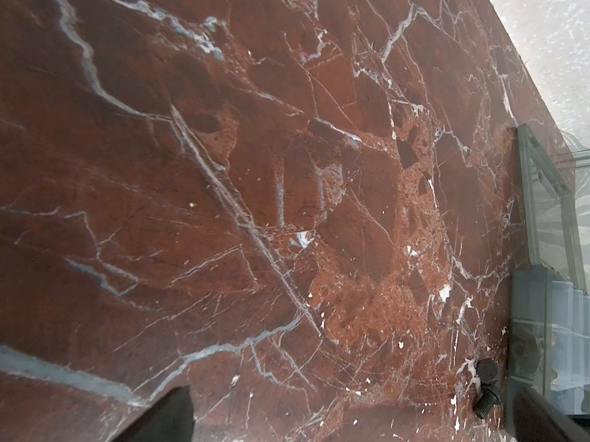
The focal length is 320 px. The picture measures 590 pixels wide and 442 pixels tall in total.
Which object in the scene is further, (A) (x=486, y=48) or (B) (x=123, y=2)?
(A) (x=486, y=48)

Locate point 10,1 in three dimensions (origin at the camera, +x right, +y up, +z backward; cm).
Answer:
(-9.6, 7.1, -13.3)

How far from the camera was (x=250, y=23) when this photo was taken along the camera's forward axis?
0.605 ft

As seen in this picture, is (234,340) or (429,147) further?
(429,147)

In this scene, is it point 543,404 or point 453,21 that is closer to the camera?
point 543,404

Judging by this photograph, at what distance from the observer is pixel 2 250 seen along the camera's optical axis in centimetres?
12.7

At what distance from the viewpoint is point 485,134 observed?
0.357 m

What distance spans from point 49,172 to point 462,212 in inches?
12.54

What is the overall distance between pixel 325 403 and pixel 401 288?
0.100m

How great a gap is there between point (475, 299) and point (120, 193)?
333 mm

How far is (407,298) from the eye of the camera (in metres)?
0.250

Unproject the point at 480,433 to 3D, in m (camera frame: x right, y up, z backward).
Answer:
(0.202, -0.218, -0.312)

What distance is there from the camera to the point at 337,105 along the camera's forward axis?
0.218 metres

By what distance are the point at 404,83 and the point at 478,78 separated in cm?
16.3

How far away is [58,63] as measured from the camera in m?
0.139

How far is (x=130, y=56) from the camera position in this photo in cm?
15.2

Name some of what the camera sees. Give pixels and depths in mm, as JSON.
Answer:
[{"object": "box", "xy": [529, 296], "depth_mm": 359}]

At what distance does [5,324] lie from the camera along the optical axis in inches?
4.99
